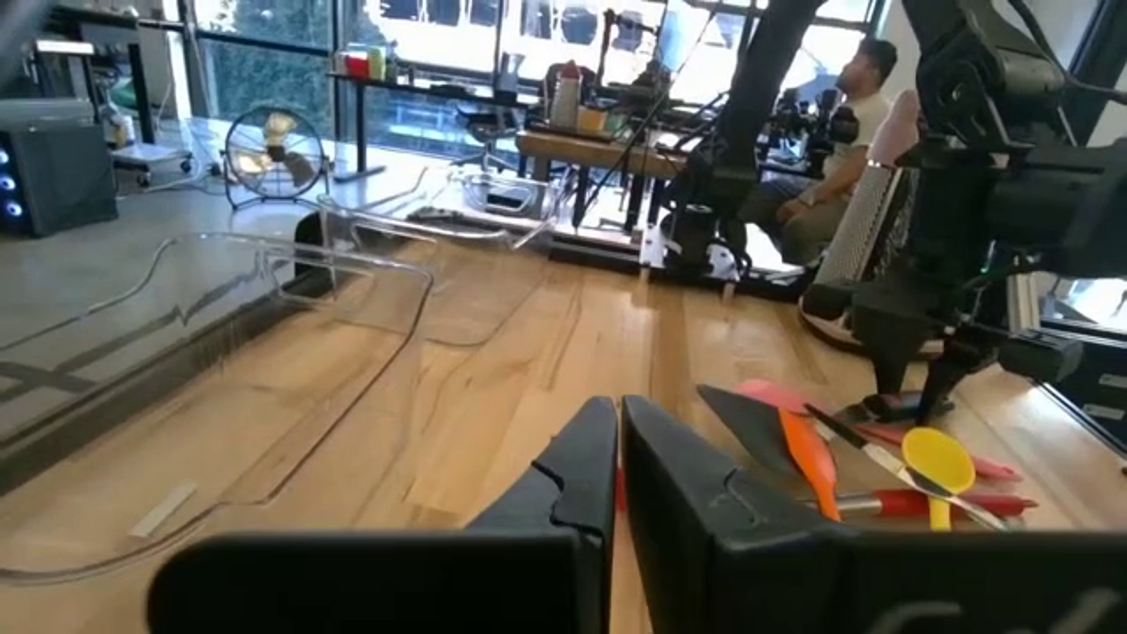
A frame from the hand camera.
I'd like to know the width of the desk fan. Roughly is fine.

Roughly 665 millimetres

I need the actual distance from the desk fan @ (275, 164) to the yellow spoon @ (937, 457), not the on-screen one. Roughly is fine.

Roughly 4303 millimetres

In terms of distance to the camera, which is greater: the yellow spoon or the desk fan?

The desk fan

